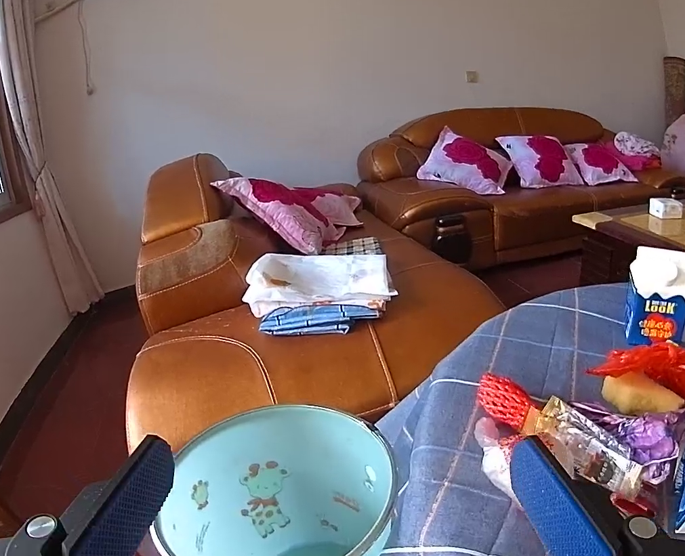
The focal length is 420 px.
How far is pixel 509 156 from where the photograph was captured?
238.4 cm

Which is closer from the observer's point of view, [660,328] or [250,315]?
[660,328]

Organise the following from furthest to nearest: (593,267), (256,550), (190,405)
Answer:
(593,267), (190,405), (256,550)

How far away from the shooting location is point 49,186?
1.96 metres

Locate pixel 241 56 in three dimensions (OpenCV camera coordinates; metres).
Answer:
(-0.615, -1.390, 2.290)

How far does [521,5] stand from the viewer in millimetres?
2528

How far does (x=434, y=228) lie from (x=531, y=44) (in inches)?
81.10

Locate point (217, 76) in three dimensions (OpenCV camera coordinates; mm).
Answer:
(-757, -1258, 2296)

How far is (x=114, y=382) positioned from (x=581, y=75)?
3914mm

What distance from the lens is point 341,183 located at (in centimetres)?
268.2

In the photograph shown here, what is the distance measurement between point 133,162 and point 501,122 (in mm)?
2349

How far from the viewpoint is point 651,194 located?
209.2 centimetres

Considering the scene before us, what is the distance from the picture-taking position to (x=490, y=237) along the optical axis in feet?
6.43

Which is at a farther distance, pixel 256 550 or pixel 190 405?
pixel 190 405

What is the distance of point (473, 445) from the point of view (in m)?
0.30

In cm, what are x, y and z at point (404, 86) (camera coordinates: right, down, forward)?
(40.6, -129.0, 257.6)

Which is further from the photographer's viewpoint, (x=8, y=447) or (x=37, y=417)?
(x=37, y=417)

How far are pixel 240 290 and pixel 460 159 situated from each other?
1520 mm

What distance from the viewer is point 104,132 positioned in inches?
86.52

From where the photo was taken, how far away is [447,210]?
6.172ft

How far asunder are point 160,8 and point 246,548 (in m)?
2.81

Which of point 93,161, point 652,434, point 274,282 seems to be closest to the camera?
point 652,434

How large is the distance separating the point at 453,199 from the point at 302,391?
1329 mm
